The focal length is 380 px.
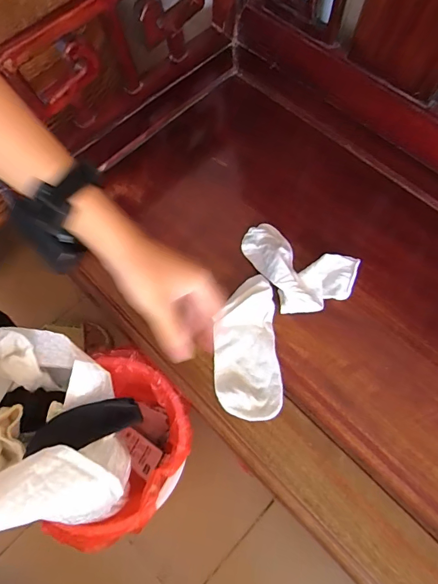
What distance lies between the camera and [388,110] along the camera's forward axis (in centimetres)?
54.7

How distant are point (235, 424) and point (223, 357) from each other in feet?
0.26

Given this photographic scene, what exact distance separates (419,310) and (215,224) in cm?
29.6

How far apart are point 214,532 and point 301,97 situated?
2.573ft

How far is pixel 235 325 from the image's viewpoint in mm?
475

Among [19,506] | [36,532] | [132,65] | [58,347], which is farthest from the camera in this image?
[36,532]

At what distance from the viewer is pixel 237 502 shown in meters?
0.73

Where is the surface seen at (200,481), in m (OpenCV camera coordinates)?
(-0.037, 0.374, 0.756)

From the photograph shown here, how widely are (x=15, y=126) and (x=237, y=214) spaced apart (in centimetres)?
33.6

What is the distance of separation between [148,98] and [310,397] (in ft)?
1.72

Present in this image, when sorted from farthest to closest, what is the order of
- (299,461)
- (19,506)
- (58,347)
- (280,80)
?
1. (280,80)
2. (299,461)
3. (58,347)
4. (19,506)

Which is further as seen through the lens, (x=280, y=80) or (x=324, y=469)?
(x=280, y=80)

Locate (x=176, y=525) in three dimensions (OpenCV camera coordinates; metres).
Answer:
(-0.082, 0.446, 0.730)

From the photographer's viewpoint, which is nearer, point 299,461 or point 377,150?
point 299,461

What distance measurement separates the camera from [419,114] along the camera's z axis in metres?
0.52

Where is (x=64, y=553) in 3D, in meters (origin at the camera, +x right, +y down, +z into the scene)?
(-0.287, 0.486, 0.712)

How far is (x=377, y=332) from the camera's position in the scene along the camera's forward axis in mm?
480

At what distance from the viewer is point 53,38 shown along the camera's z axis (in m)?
0.46

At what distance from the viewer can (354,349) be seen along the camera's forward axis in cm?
47.2

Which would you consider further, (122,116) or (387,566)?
(122,116)

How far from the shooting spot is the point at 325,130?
612 mm

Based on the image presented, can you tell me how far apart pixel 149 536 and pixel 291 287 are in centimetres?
57.6

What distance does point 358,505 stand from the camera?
1.335 ft
